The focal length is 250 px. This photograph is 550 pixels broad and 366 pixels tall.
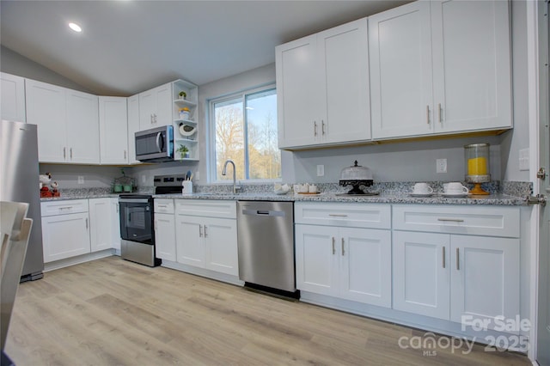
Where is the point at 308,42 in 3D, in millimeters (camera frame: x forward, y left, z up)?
(2342, -317, 1311)

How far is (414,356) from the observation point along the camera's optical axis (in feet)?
4.84

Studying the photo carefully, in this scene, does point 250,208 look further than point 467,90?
Yes

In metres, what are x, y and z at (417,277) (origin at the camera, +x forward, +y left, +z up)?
(1.70, -0.96, -0.64)

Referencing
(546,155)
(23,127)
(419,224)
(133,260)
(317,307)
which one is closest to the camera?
(546,155)

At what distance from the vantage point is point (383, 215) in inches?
70.4

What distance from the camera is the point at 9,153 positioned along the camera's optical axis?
2.61m

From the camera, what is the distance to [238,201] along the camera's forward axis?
242 centimetres

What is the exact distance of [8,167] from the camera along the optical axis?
2.61 m

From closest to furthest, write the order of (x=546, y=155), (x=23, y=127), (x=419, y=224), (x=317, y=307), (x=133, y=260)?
(x=546, y=155)
(x=419, y=224)
(x=317, y=307)
(x=23, y=127)
(x=133, y=260)

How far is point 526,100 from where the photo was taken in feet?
4.99

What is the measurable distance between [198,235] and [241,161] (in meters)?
1.11

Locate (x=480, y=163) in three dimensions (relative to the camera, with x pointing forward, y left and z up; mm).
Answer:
(1850, -1517, 142)

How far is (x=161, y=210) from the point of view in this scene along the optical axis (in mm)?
3082

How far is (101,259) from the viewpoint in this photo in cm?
352

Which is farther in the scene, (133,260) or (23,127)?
(133,260)

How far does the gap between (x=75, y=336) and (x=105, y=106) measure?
332cm

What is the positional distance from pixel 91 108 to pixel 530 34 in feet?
15.7

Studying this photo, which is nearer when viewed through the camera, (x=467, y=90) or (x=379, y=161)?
(x=467, y=90)

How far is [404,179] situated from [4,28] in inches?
190

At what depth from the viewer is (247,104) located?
3.29m

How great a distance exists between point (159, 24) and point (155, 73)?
0.93 m

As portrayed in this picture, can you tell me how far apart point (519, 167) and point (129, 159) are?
453 centimetres
